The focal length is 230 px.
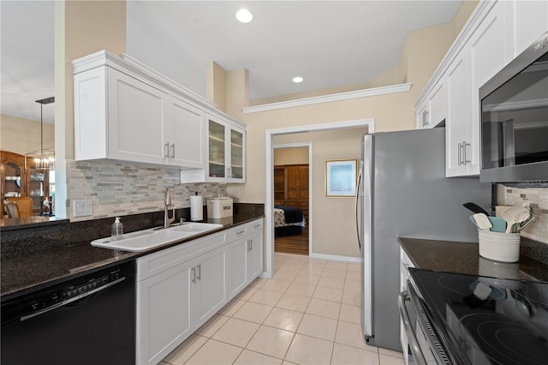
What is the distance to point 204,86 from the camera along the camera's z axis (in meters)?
3.65

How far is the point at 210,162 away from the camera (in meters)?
2.68

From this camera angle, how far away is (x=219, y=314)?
2.31 m

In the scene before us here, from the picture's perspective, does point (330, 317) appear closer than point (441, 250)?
No

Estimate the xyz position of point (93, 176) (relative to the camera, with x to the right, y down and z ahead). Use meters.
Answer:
(-1.40, -0.04, 1.76)

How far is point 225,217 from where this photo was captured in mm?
3016

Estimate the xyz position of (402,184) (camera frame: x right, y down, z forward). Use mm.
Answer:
(1014, 17, 1803)

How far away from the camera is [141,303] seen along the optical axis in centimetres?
145

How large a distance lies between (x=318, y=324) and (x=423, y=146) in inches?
72.0

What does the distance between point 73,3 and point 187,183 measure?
5.71 feet

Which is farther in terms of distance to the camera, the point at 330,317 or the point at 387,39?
the point at 387,39

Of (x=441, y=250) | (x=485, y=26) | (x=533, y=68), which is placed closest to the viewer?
(x=533, y=68)

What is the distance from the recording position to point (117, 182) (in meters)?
1.93

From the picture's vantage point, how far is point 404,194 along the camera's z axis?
70.7 inches

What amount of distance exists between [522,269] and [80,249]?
258 cm

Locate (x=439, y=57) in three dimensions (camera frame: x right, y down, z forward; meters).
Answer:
(1.83, -1.38, 2.51)

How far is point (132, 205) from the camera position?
6.74 ft

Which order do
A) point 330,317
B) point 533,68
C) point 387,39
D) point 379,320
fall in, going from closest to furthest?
point 533,68, point 379,320, point 330,317, point 387,39

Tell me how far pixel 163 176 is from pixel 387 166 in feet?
7.10

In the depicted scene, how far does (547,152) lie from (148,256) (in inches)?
75.5

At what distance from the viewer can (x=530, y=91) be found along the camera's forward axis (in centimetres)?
77

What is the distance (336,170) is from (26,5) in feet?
13.4

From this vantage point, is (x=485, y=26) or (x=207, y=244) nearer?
(x=485, y=26)
